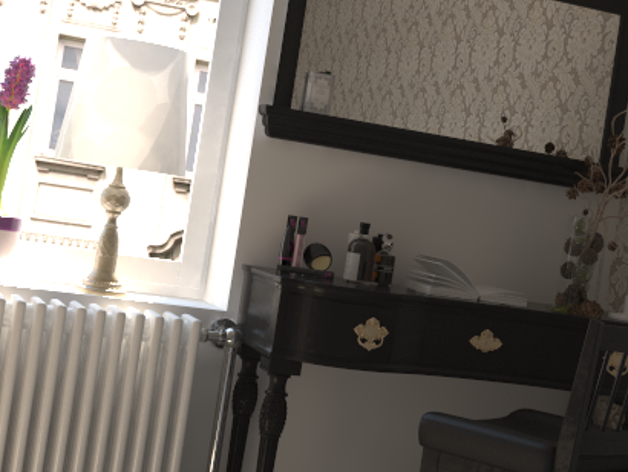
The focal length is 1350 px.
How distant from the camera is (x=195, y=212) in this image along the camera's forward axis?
377 centimetres

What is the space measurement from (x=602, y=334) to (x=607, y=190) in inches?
35.2

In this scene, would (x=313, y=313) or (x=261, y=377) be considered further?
(x=261, y=377)

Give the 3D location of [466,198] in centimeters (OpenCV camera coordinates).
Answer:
(43, -11, 376)

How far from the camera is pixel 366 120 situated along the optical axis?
3646 mm

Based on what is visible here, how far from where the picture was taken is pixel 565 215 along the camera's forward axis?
152 inches

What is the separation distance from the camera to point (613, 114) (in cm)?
387

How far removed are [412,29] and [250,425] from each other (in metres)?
1.15

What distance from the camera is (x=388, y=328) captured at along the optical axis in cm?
326

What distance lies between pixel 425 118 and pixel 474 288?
52cm

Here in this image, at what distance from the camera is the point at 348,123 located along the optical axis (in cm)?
357

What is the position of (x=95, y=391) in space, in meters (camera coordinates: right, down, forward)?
(-0.54, 0.39, 3.43)

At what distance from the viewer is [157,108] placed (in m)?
3.42

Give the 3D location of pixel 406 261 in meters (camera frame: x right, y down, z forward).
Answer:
(0.26, 0.07, 3.72)

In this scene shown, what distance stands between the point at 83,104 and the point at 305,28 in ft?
2.02

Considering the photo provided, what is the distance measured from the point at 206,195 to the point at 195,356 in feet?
1.87

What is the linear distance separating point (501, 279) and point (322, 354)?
794mm

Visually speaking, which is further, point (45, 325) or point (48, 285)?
point (48, 285)

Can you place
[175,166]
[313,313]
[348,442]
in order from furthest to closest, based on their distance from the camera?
[348,442], [175,166], [313,313]

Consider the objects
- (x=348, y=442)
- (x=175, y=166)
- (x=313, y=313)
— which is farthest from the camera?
(x=348, y=442)

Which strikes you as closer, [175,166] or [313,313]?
[313,313]

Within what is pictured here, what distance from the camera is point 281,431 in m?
3.30

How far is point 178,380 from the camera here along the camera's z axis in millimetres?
3454
